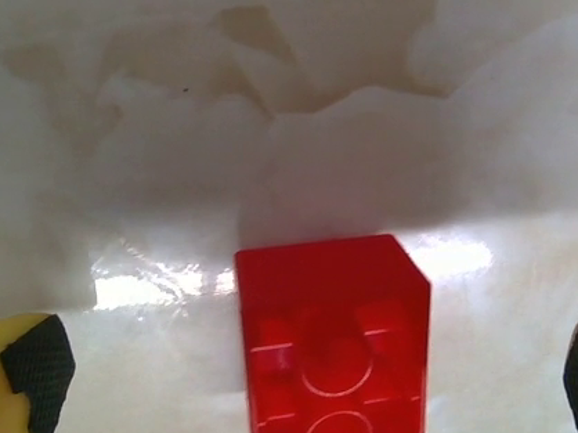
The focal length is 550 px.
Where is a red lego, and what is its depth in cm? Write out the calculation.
Position in the image: (335, 310)
Edge pixels: (246, 368), (426, 351)
Apparent size = sqrt((426 - 246)**2 + (368 - 351)**2) = 181 px
Actual size ~ 3.1 cm
Distance = focal length * actual size / apparent size = 550 * 3.1 / 181 = 9.4 cm
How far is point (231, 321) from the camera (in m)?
0.11
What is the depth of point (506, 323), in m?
0.13
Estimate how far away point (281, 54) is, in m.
0.10
